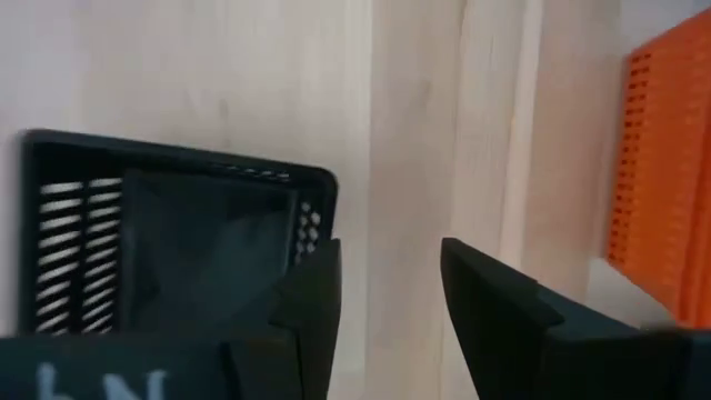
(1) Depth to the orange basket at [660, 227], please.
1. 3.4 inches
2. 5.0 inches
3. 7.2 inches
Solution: 3
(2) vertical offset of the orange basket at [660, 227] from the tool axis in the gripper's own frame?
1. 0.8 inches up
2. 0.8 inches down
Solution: 2
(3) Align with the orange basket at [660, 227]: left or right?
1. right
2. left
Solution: 1
